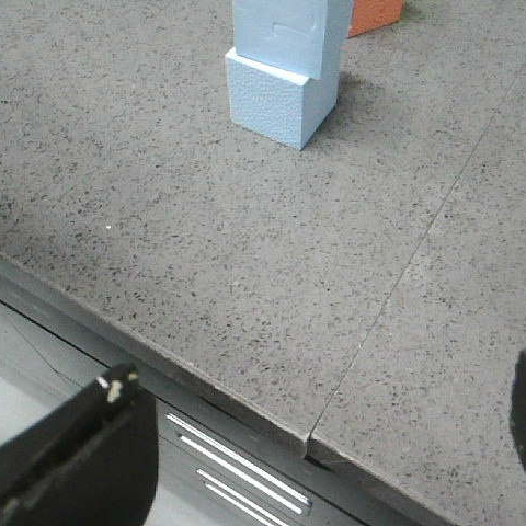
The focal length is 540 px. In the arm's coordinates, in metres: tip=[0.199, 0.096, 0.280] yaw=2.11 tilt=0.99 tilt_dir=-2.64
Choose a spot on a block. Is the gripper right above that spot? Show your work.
Block: at (282, 104)
Going straight down, the gripper lands: below the image
Error right in the image ≈ -0.021 m
Error up in the image ≈ 0.256 m
Image right, in the arm's axes = (cos(yaw), sin(yaw)) = (cos(2.11), sin(2.11)) = (-0.513, 0.858)
Image up, in the arm's axes = (-sin(yaw), cos(yaw)) = (-0.858, -0.513)
Move = error right × image right + error up × image up = -0.021 × (-0.513, 0.858) + 0.256 × (-0.858, -0.513) = (-0.209, -0.149) m
Target = tip + move = (0.199, 0.096) + (-0.209, -0.149) = (-0.010, -0.053) m
Length of the move = √((-0.209)² + (-0.149)²) = 0.257 m
Lined up (within 0.02 m)? 0.257 ≥ 0.02, so no
